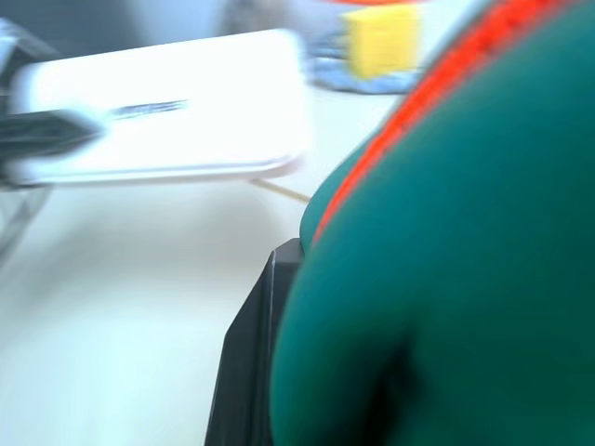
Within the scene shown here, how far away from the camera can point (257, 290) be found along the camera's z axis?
7.5 cm

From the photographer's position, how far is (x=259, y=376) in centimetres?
6.1

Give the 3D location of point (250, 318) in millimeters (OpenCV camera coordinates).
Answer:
(-8, 18, 70)

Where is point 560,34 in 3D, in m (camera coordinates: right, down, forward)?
(0.029, -0.020, 0.039)

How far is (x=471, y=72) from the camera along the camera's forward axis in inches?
1.84

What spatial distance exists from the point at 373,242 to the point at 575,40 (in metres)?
0.032

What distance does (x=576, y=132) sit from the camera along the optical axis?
0.040 metres

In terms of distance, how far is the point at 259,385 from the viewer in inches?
2.39

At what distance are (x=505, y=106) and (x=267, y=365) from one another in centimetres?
5.2

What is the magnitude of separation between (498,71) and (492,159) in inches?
0.41

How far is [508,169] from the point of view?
0.045m

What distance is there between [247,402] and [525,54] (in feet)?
0.202

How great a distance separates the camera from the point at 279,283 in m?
0.073

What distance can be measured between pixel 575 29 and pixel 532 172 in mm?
15

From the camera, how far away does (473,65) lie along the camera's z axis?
0.047 meters

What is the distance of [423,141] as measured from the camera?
1.96 inches

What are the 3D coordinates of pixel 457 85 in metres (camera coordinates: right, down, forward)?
(0.022, -0.018, 0.048)
